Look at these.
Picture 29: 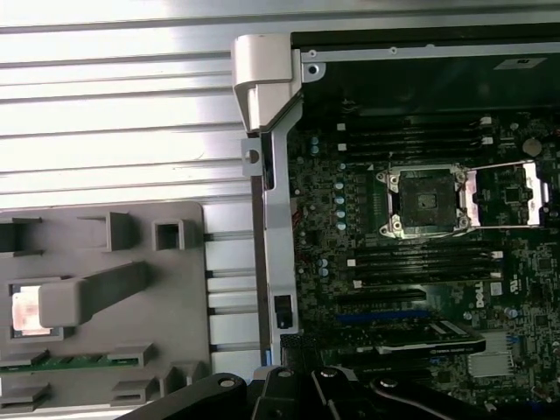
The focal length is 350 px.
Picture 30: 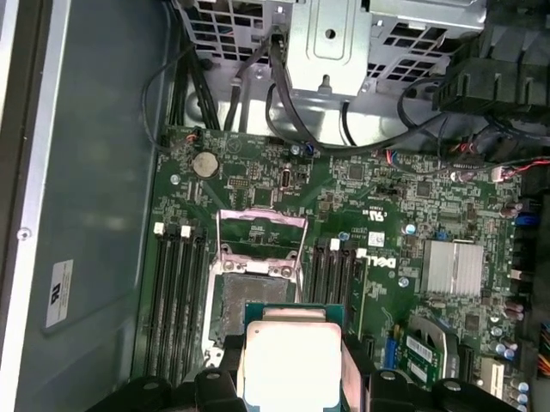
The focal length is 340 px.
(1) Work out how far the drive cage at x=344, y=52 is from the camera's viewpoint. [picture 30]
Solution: The estimated depth of the drive cage at x=344, y=52 from the camera is 20.1 cm.
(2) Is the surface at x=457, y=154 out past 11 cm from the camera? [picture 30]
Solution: Yes.
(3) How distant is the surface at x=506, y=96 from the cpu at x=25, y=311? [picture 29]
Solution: The straight-line distance between the cpu at x=25, y=311 and the surface at x=506, y=96 is 51.4 cm.
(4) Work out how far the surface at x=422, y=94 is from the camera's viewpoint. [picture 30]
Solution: The camera depth at the surface at x=422, y=94 is 30.3 cm.
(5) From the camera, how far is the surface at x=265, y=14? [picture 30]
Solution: In camera coordinates, the surface at x=265, y=14 has a depth of 21.8 cm.
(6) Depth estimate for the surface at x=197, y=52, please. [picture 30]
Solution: Relative to the camera, the surface at x=197, y=52 sits at a depth of 28.2 cm.
